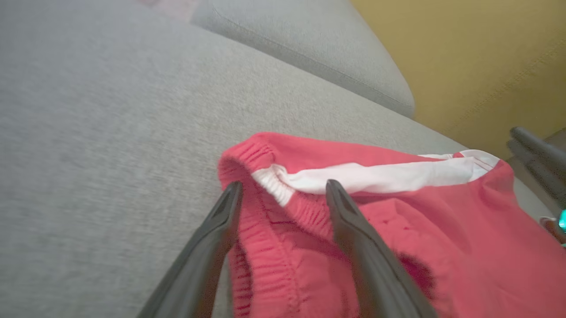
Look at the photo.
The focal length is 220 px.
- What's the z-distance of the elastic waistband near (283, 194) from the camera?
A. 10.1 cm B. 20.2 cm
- A
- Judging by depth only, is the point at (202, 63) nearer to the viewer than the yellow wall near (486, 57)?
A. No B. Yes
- B
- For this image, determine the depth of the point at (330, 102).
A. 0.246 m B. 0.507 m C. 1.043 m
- A
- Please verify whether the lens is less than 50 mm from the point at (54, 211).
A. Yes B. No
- B
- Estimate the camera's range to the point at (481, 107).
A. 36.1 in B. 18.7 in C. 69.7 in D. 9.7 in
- B
